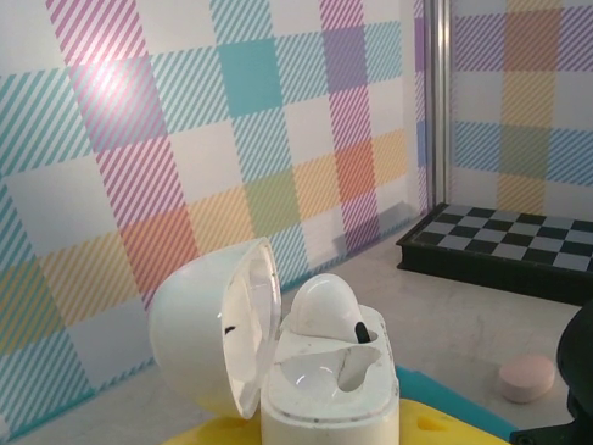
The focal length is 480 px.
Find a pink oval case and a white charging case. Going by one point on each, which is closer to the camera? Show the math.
Pink oval case: at (525, 378), depth ≈ 46.4 cm
White charging case: at (326, 434), depth ≈ 6.2 cm
Depths: 6.2 < 46.4
Closer: white charging case
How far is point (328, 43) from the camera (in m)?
0.694
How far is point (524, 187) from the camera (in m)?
0.842
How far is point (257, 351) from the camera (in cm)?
8.3
